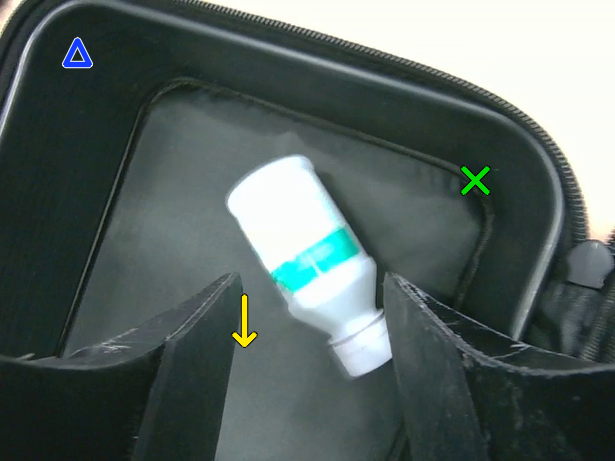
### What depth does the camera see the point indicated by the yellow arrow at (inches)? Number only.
8.6

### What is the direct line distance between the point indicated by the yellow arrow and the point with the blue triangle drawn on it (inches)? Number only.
6.7

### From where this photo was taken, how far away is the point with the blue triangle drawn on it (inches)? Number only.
6.8

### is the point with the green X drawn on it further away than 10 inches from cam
No

